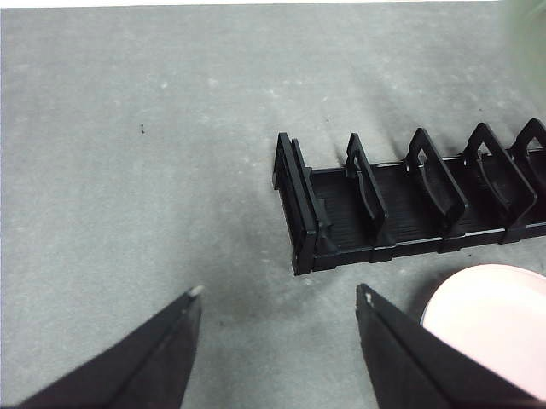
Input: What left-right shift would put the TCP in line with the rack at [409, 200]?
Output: Right by 5.7 in
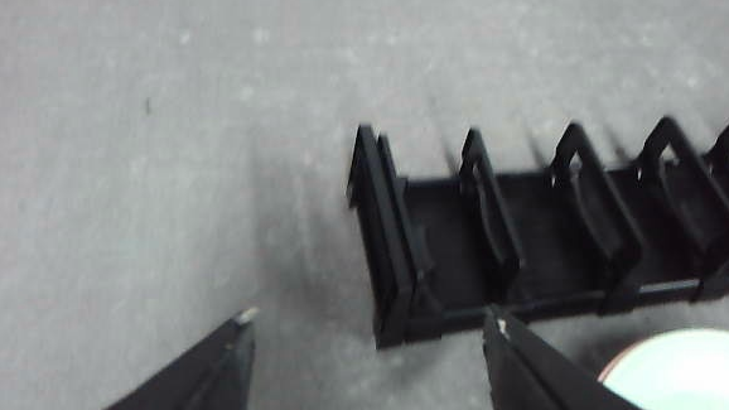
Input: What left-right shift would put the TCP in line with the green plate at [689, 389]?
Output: Right by 7.8 in
